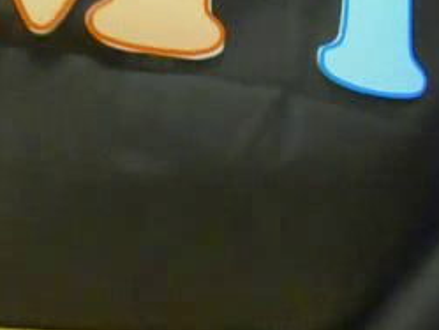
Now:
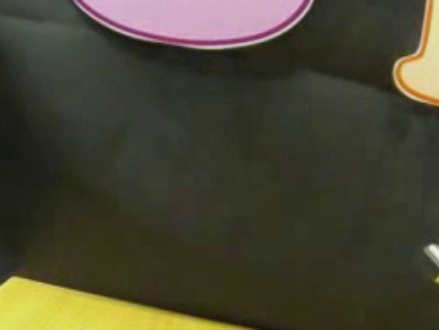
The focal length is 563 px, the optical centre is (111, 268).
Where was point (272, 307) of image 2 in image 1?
out of view
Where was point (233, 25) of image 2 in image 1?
out of view
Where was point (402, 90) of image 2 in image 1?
out of view
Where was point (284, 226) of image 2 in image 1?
out of view
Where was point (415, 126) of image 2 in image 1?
out of view
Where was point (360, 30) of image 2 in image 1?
out of view
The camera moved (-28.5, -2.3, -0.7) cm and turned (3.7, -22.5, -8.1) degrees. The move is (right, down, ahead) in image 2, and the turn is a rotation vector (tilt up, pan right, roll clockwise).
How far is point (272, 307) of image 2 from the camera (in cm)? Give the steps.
Same point in image 1: out of view, so can't triangulate
Depth ≈ 61.8 cm
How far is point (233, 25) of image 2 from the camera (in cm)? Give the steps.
Same point in image 1: out of view, so can't triangulate
Depth ≈ 49.9 cm
